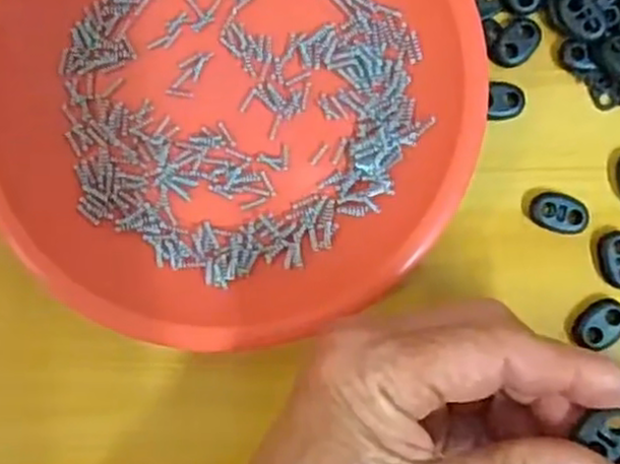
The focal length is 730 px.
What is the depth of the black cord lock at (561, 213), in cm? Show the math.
Endpoints: (528, 203), (588, 223)
Actual size ~ 2.5 cm
Size in the image = sqrt((588 - 528)**2 + (223 - 203)**2) = 63 px
Depth = focal length * actual size / size in the image = 730 * 2.5 / 63 = 29.0 cm
